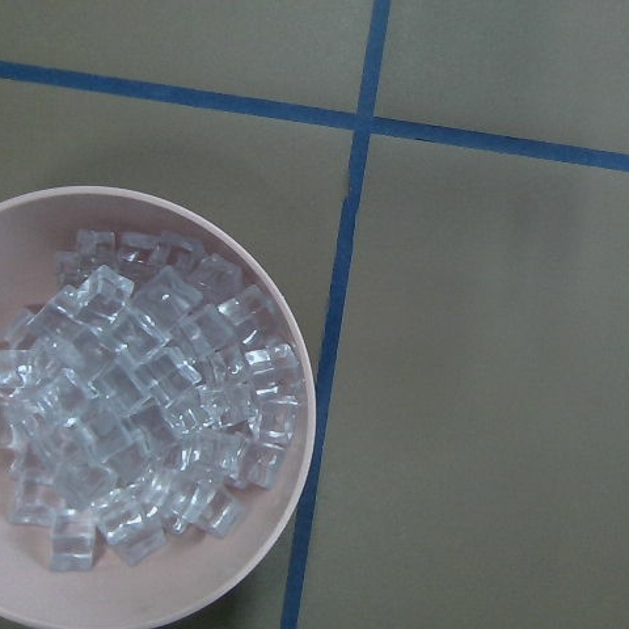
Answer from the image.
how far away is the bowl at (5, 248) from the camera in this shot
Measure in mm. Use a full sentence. The depth of the bowl at (5, 248) is 294 millimeters.
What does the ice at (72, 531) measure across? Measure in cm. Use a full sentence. The real width of the ice at (72, 531) is roughly 2.2 centimeters.
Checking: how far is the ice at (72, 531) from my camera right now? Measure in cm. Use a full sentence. In camera coordinates, the ice at (72, 531) has a depth of 31.3 centimeters.
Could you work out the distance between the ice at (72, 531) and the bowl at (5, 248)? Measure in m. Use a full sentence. In the real scene, the ice at (72, 531) and the bowl at (5, 248) are separated by 0.148 meters, point to point.
